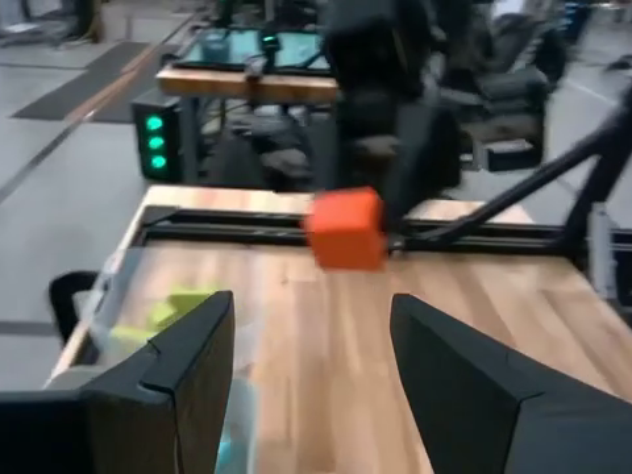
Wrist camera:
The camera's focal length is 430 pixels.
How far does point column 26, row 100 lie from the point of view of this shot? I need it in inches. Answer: 145.0 in
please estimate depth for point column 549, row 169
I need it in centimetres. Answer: 68.4 cm
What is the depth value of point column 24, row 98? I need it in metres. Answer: 3.735 m
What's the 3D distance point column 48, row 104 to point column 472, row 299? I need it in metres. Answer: 4.181 m
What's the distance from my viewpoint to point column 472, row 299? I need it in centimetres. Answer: 66.0 cm
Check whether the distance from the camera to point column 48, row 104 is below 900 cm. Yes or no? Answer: yes
